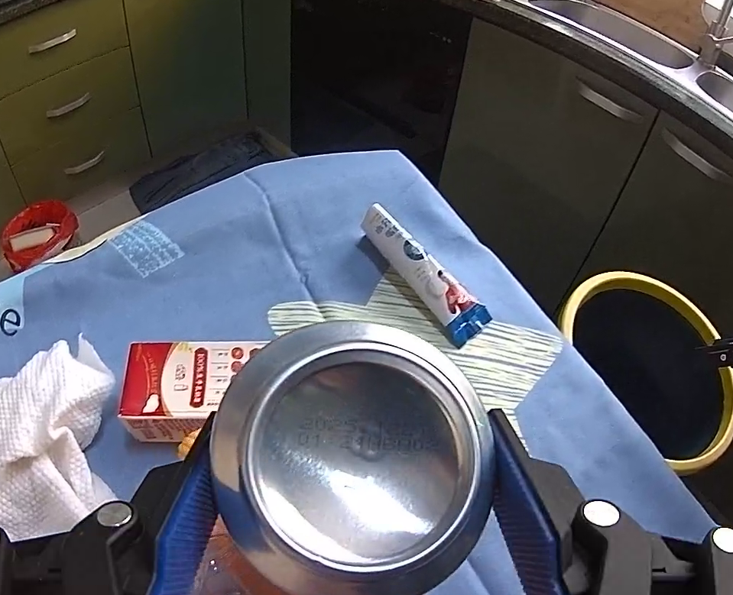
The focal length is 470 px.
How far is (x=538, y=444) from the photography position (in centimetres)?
28.7

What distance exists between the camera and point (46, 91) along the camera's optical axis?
3.332 ft

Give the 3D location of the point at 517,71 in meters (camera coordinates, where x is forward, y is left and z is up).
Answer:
(0.778, -0.286, 0.423)

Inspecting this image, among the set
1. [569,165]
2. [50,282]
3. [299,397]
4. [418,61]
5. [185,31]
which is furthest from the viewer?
[185,31]

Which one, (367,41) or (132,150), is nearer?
(367,41)

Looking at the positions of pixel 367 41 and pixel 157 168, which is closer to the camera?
pixel 367 41

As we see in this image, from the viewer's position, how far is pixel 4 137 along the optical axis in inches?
39.37

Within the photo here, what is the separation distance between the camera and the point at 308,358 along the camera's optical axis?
0.097 meters

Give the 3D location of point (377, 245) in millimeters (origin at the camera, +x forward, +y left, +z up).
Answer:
(365, -8, 40)

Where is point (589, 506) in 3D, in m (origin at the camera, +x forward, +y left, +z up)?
(0.074, -0.042, -0.038)

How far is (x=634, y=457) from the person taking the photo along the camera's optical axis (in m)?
0.283

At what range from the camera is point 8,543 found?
0.191 ft

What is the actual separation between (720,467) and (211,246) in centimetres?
111.7

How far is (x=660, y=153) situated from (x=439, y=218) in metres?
0.517

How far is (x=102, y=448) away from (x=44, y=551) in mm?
227

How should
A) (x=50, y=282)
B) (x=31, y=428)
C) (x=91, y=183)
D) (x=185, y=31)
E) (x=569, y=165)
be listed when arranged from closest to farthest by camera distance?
(x=31, y=428) → (x=50, y=282) → (x=569, y=165) → (x=185, y=31) → (x=91, y=183)

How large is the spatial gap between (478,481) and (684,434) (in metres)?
0.478

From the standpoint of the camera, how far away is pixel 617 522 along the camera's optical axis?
0.069 metres

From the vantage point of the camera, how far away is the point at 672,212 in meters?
0.680

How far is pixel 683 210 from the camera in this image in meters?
0.660

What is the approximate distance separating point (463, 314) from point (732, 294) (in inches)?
25.74

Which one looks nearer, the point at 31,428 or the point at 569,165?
the point at 31,428

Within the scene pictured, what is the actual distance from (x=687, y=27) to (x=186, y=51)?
1.429 metres
